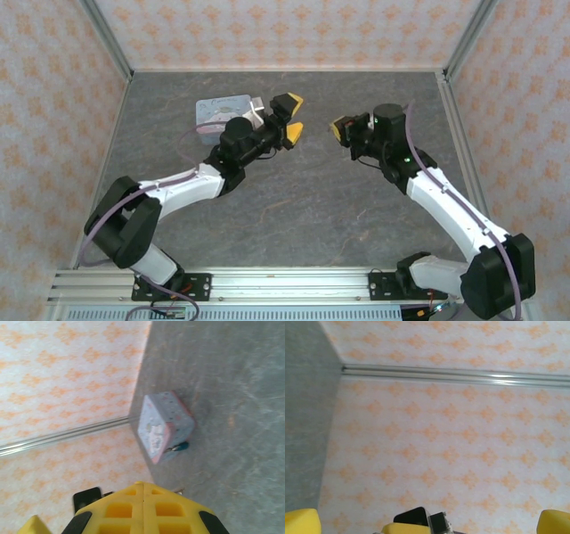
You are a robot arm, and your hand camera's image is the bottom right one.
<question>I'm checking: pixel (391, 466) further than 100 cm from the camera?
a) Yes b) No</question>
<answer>b</answer>
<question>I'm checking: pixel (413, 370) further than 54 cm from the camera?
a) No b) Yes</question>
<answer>b</answer>
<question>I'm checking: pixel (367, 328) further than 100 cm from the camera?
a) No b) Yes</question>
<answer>a</answer>
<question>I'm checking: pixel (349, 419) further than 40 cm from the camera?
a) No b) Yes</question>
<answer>b</answer>
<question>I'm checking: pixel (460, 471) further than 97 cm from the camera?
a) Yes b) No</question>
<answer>b</answer>
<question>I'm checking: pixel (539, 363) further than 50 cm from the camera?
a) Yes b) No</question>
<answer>a</answer>
